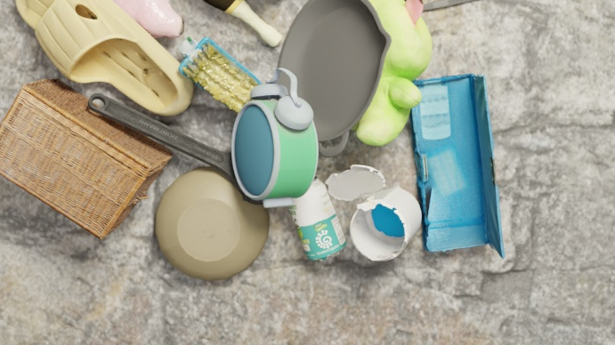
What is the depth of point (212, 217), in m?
1.04
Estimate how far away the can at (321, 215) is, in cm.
106.3
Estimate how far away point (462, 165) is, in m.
0.99
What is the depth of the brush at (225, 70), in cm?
104.7
